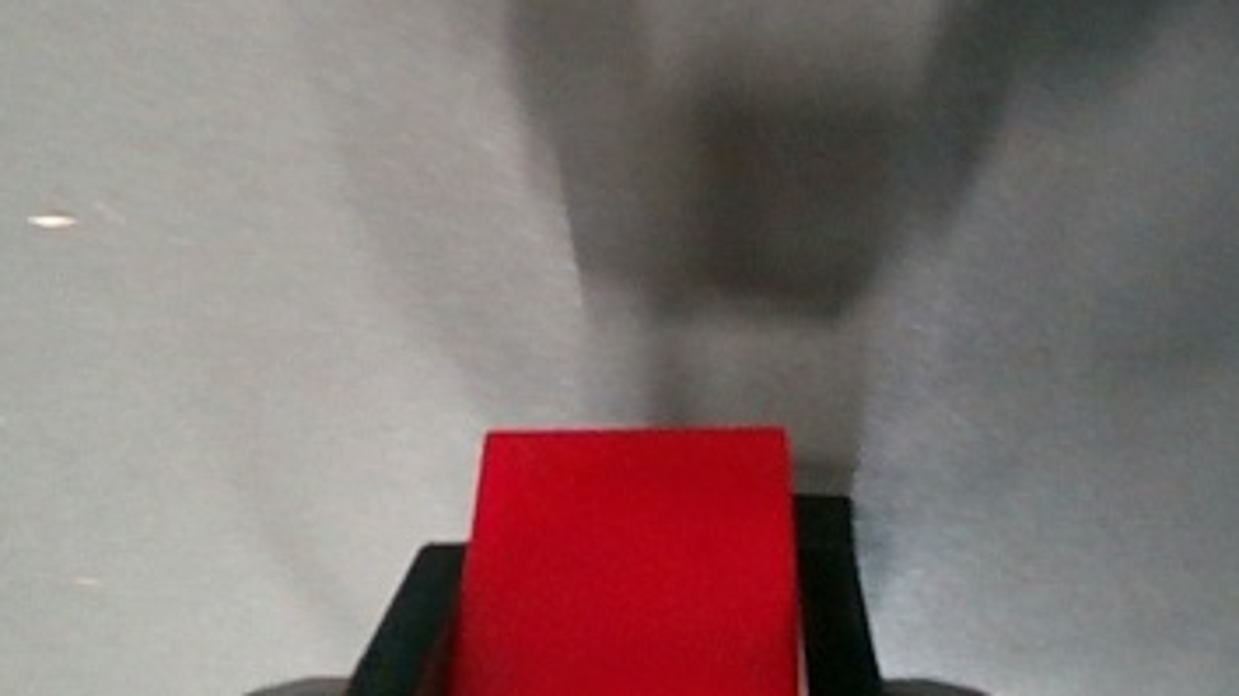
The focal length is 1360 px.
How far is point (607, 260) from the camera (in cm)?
17.3
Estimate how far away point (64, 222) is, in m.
0.17
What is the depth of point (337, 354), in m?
0.19
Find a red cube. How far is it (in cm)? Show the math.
Location: (628, 652)
Edges: (456, 641), (799, 641)
Size in pixels = 799 - 456 = 343 px
True size ≈ 3.3 cm
Depth = focal length * true size / size in pixels = 1360 * 3.3 / 343 = 13.1 cm
